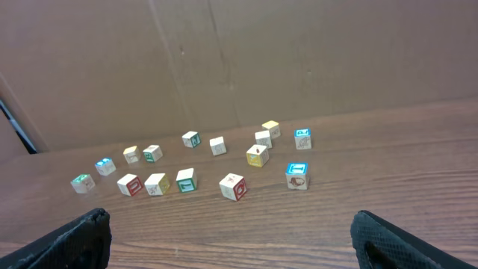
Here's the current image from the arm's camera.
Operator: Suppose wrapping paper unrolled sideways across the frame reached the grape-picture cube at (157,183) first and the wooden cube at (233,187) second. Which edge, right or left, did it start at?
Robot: Left
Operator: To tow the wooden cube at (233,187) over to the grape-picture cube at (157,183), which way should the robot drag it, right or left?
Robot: Left
